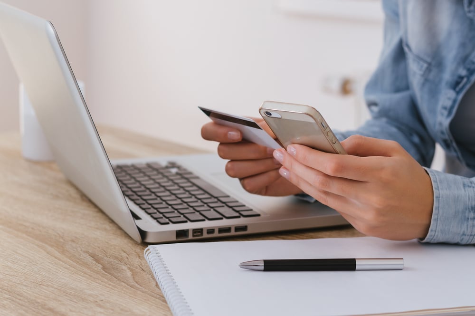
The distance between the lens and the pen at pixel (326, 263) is 676 millimetres.
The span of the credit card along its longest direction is 84 millimetres.
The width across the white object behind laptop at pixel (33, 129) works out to 85 millimetres.
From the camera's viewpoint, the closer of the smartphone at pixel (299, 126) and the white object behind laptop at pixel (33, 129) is the smartphone.
